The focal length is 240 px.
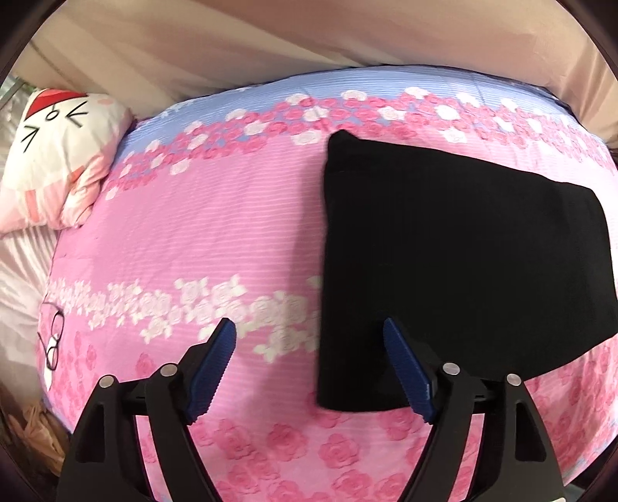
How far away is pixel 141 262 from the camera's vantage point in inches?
9.61

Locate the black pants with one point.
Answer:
(456, 263)

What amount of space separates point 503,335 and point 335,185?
0.579 feet

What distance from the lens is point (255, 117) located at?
310 mm

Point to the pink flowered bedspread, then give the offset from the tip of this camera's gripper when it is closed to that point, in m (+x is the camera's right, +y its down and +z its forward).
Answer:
(216, 239), offset (-0.094, -0.056, 0.102)

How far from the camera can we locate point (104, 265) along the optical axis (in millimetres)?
260

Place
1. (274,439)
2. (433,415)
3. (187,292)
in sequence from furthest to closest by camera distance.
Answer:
(187,292), (274,439), (433,415)

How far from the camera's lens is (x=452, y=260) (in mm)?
147

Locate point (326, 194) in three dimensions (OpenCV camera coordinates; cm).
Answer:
(1.5, -5.5, 19.3)

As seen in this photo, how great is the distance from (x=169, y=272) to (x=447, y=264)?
0.260 m

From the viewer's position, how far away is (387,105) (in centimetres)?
27.2

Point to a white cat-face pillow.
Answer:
[58, 155]

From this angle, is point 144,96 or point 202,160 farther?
point 144,96

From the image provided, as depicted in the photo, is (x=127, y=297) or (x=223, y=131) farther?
(x=223, y=131)

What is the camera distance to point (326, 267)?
165 mm

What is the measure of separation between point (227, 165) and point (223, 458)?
323 mm

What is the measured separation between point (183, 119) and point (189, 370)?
1.566 ft

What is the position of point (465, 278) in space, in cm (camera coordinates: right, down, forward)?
(10.8, 1.2, 14.1)

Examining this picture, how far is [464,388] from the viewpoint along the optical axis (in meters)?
0.059

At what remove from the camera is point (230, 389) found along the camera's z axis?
6.83 inches
